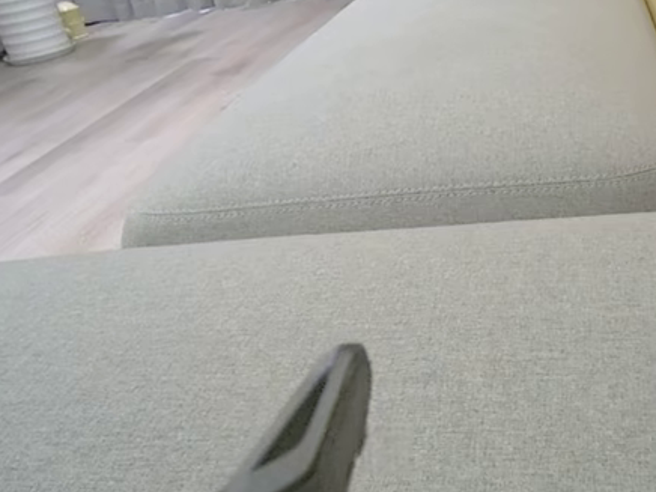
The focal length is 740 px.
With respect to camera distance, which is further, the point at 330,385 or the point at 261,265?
the point at 261,265

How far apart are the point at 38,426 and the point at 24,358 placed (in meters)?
0.072

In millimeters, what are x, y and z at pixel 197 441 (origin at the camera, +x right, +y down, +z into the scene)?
(-54, 83, 329)

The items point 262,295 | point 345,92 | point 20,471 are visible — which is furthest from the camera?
point 345,92

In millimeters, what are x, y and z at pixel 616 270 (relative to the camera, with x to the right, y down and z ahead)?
(152, 12, 375)

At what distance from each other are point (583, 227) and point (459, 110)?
0.990 feet

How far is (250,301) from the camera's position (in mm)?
437

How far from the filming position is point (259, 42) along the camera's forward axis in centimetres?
311.9

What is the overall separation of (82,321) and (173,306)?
53mm

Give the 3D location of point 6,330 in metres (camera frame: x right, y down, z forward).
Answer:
(-0.181, 0.050, 0.478)

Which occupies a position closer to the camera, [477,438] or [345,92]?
[477,438]

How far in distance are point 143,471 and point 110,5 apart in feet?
14.043

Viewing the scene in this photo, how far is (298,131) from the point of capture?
2.515ft

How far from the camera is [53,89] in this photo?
9.965ft

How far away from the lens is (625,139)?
0.628 m

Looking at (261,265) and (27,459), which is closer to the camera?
(27,459)

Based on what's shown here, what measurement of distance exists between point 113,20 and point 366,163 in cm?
391.7

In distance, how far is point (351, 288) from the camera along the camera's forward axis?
423 millimetres

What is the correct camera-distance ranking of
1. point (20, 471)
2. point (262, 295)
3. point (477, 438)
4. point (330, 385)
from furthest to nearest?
point (262, 295) → point (20, 471) → point (477, 438) → point (330, 385)

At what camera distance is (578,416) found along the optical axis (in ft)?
0.911

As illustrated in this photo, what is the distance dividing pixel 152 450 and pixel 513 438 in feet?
0.505

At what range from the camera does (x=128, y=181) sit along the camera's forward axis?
6.312ft

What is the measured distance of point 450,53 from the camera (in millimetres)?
868
